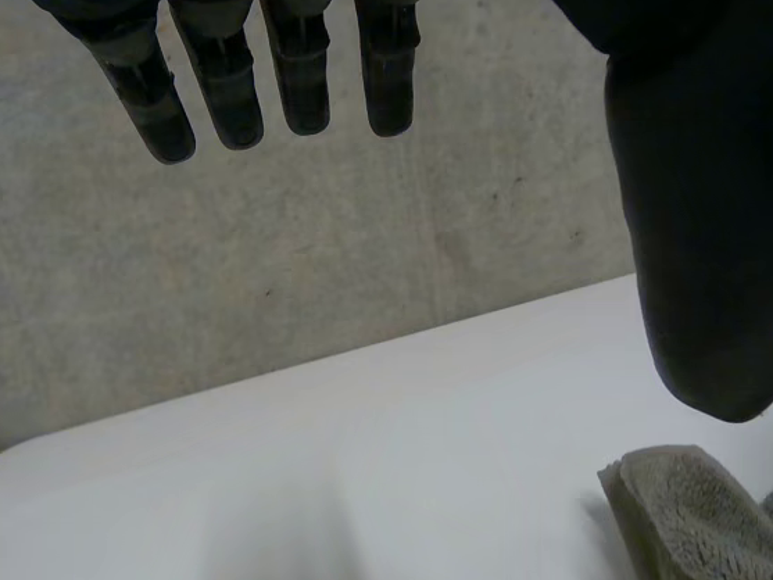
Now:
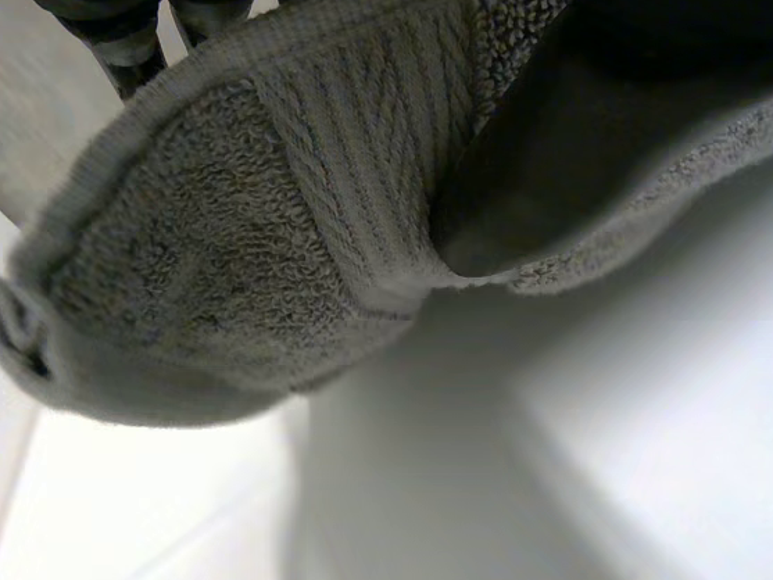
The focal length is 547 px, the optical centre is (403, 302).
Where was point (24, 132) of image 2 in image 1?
[3, 307]
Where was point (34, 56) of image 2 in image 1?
[46, 246]
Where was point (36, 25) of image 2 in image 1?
[61, 223]
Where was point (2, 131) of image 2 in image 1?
out of view
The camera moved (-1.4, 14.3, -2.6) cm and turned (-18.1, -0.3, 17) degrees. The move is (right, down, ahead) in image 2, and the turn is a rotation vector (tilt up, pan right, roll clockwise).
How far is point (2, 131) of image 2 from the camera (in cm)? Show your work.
In image 1: out of view, so can't triangulate
Depth ≈ 61.1 cm
